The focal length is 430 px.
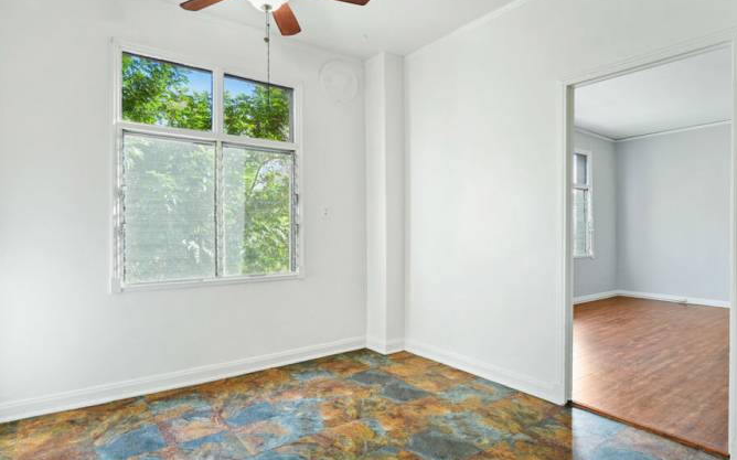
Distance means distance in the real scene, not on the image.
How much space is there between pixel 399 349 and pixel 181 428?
7.27 ft

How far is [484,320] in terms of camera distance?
3578 millimetres

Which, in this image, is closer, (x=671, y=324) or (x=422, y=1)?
(x=422, y=1)

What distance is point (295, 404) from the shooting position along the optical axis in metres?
2.98

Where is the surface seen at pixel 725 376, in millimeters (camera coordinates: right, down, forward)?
(2818, 1164, 3545)

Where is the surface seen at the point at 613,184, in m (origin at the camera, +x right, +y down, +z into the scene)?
(4.44, -0.82, 8.08)

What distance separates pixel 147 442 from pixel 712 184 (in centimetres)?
845

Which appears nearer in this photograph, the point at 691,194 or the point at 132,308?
the point at 132,308

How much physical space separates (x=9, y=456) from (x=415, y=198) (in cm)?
346

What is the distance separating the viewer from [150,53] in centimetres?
319

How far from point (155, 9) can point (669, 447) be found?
4375mm

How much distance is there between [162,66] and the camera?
3283 millimetres

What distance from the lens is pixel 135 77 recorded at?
3165mm

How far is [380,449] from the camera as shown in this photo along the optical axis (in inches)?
93.5

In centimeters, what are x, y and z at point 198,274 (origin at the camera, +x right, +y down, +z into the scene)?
(-136, 35, 341)

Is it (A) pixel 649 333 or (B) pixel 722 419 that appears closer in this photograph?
(B) pixel 722 419

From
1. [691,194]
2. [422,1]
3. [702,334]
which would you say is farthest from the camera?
[691,194]

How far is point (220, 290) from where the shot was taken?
3.51 m

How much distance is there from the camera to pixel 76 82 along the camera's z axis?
2.91m

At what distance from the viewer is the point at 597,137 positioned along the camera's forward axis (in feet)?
25.4

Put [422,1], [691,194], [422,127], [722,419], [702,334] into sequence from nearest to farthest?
1. [722,419]
2. [422,1]
3. [422,127]
4. [702,334]
5. [691,194]

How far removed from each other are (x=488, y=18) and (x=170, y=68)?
253 centimetres

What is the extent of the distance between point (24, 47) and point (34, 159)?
0.72 metres
